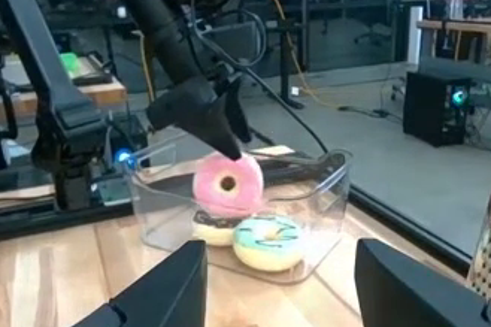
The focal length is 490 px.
[request] Measure the width of the pink-iced donut from the image. Measure in inches. Leave out the unit.
[reply] 3.1
